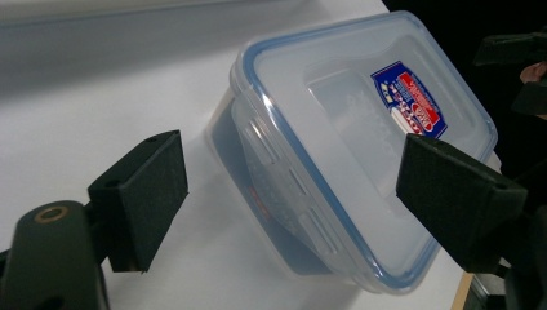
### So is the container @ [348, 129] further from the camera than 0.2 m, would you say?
No

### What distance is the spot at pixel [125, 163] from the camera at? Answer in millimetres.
Approx. 77 mm

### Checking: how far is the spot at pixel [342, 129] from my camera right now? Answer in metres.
Approx. 0.127 m

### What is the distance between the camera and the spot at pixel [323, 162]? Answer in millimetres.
Approx. 116 mm

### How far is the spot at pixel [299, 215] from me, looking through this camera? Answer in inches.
Approx. 4.6 in

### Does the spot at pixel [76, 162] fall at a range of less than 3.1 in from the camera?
No

